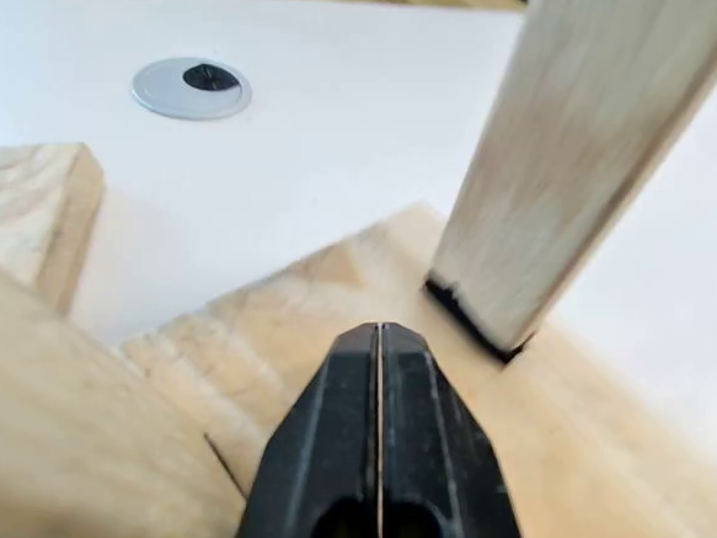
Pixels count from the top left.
Need depth of the round grey grommet at (192, 88) from the camera. Give it in inches.
=> 8.3
Is point (348, 378) farther from the camera than point (595, 426)?
=> no
What distance separates point (524, 452) from point (595, 426) in inches?
=> 1.0
Of point (570, 272) and point (657, 94), which one is farther from the camera?
=> point (570, 272)
So how far away from us is point (524, 452) in this picture in inches?
=> 3.9
distance camera point (602, 467)
Give it in inches.
=> 3.9
Where along the depth axis is point (610, 435), counting from the camera in inches?
=> 4.1
